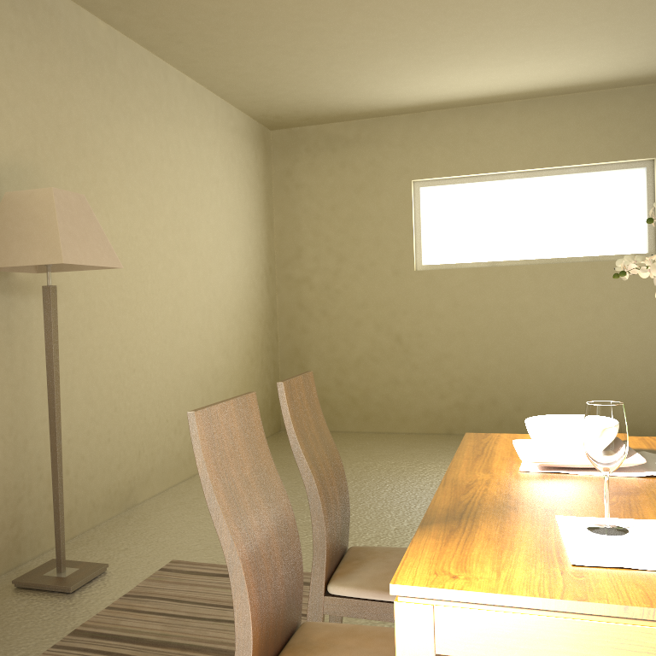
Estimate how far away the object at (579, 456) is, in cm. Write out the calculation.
Opposite edges: (515, 450), (645, 461)
Physical span ≈ 33.4 cm
Span in pixels = √((645 - 515)² + (461 - 450)²) = 130 px
Focal length ≈ 760 px
Distance = focal length × physical span / span in pixels = 760 × 33.4 / 130 = 195.3 cm
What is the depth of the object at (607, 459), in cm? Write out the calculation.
Opposite edges: (605, 400), (605, 535)
Physical span ≈ 24.3 cm
Span in pixels = 535 - 400 = 135 px
Distance = focal length × physical span / span in pixels = 760 × 24.3 / 135 = 136.8 cm
